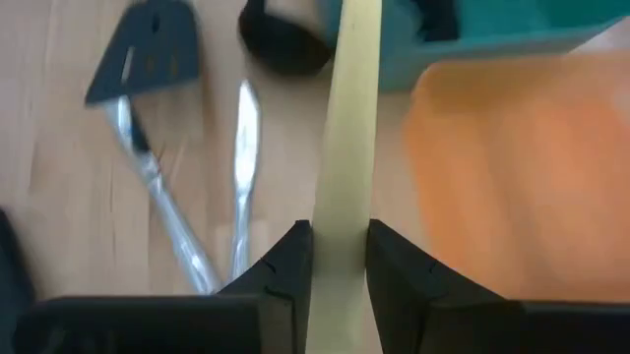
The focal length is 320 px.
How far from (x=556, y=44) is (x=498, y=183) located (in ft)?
0.39

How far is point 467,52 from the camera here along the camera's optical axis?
23.7 cm

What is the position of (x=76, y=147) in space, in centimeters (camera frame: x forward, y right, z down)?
(27.1, -20.3, -2.7)

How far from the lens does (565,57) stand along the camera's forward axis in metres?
0.26

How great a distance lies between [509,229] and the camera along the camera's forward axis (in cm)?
27.7

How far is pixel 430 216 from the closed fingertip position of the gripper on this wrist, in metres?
0.19

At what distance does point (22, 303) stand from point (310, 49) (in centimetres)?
27.4

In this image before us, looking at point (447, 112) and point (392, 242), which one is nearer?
point (392, 242)

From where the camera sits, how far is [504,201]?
28.5 cm

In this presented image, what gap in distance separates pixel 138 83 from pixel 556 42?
1.079 ft

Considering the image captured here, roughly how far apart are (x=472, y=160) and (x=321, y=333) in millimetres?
249

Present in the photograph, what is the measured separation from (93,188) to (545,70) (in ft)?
1.31

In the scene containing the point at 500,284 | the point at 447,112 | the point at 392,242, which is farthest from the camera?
the point at 447,112

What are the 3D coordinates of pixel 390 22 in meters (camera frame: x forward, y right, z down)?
(0.203, 0.050, -0.100)

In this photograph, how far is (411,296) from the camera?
0.217 feet

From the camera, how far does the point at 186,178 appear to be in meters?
0.27

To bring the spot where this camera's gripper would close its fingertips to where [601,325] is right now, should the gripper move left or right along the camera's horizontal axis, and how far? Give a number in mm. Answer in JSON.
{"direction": "right", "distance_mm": 22}

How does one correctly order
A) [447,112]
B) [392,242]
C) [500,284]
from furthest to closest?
[447,112] > [500,284] > [392,242]

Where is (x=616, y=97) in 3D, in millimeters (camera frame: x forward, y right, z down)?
(320, 309, -82)

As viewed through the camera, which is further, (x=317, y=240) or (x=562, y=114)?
(x=562, y=114)

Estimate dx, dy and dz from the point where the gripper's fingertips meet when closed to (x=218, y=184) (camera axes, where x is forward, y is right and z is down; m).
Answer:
(0.161, -0.090, -0.014)

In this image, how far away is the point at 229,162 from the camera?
10.90 inches

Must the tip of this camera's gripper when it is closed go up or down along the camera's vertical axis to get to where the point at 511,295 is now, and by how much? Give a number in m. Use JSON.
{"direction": "down", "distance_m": 0.077}

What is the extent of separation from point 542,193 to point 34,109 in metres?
0.46

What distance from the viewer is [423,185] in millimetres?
284

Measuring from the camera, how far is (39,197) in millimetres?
255

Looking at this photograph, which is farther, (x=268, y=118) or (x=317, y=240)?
(x=268, y=118)
